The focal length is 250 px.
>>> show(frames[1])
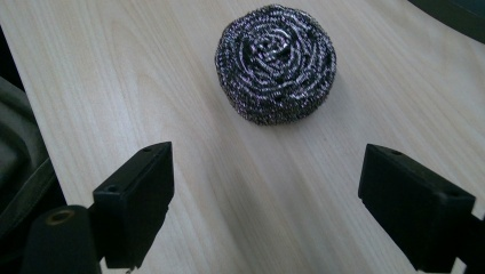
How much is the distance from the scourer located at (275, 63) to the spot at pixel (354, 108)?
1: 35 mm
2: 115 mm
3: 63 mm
3: 63 mm
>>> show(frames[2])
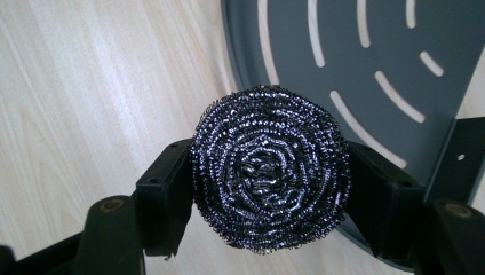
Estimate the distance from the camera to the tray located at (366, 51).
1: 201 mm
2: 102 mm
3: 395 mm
1: 201 mm
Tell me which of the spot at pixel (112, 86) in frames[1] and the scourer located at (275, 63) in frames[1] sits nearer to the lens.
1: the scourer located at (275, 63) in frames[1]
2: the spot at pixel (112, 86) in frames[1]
1: the scourer located at (275, 63) in frames[1]
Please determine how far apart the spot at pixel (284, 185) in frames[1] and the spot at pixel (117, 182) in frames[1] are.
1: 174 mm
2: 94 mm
2: 94 mm
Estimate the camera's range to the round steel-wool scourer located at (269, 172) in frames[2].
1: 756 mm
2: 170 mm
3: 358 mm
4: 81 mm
4: 81 mm
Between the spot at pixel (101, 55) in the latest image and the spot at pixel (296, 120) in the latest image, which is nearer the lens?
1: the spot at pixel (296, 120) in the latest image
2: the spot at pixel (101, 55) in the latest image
1: the spot at pixel (296, 120) in the latest image
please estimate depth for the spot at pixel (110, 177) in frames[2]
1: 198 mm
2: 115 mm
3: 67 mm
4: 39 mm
1: 198 mm
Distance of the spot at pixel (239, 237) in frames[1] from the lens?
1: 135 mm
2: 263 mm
1: 135 mm
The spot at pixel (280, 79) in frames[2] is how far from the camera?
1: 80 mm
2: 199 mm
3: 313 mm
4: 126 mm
2: 199 mm
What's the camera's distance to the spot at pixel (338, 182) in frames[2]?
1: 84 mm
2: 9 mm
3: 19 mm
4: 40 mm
1: 84 mm
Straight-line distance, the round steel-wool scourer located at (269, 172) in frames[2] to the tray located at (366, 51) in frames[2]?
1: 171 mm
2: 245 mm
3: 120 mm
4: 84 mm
1: 171 mm
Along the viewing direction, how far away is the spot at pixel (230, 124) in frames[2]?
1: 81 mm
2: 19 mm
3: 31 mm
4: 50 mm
1: 81 mm
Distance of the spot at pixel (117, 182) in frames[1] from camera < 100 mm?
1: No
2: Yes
2: Yes
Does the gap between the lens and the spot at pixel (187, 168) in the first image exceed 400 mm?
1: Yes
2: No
2: No
